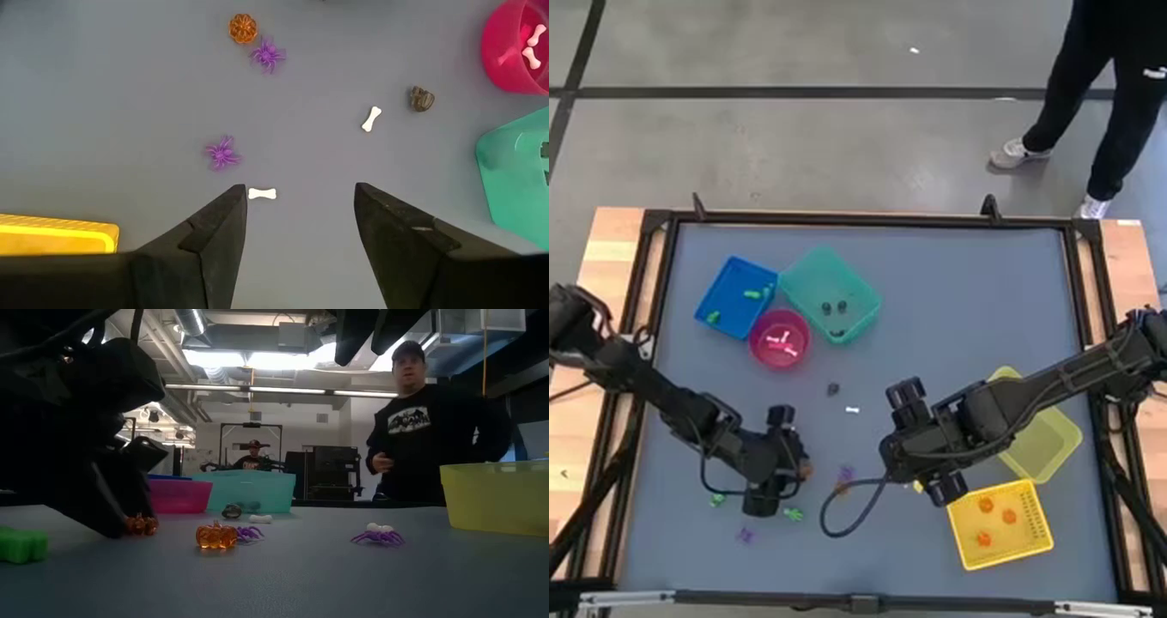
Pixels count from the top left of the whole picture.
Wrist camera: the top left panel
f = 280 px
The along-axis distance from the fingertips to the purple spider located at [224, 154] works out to 130 mm.
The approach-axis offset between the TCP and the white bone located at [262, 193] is 126 mm.
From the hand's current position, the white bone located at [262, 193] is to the left.
